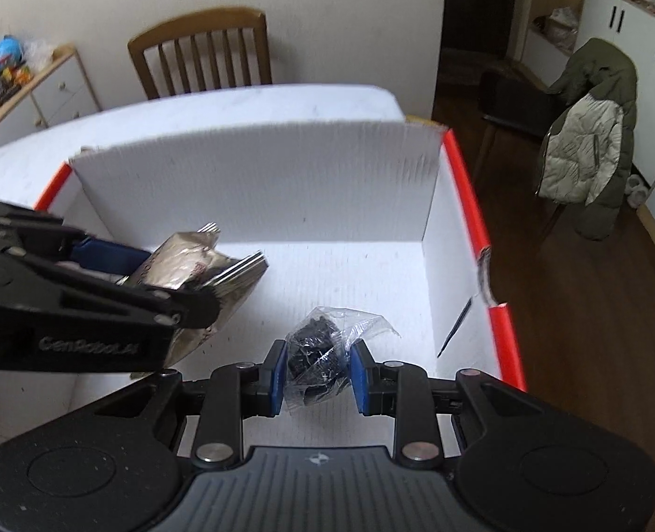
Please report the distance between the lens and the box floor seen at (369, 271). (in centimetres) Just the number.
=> 26.5
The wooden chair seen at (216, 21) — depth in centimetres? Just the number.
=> 79.5
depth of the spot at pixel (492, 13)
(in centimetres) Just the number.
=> 197.0
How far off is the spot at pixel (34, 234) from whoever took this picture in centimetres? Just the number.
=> 12.8
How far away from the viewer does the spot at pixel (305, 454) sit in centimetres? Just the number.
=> 5.7
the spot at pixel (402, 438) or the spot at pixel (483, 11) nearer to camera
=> spot at pixel (402, 438)
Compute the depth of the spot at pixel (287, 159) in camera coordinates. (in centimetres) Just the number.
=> 22.1
